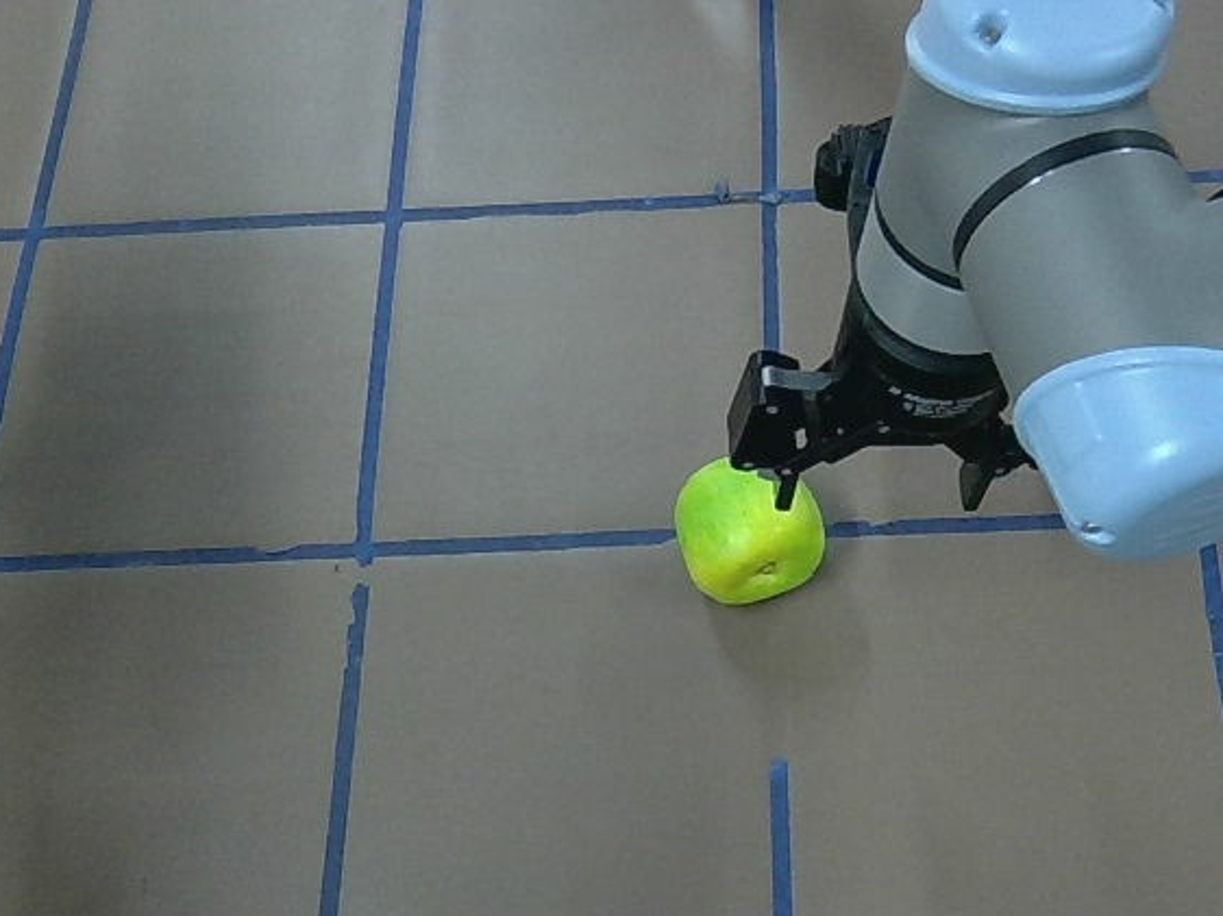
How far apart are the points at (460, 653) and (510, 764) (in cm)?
7.3
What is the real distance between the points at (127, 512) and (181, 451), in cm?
5.0
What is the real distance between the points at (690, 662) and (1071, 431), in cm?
45.3
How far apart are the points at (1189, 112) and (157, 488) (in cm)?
69.4
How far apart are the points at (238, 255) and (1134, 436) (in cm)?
73.2
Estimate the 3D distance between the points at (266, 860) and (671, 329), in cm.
39.3
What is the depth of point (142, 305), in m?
0.976
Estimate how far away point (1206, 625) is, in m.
0.847
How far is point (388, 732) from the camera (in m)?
0.847
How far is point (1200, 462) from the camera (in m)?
0.412
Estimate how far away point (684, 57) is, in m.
1.034
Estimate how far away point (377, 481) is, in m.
0.912
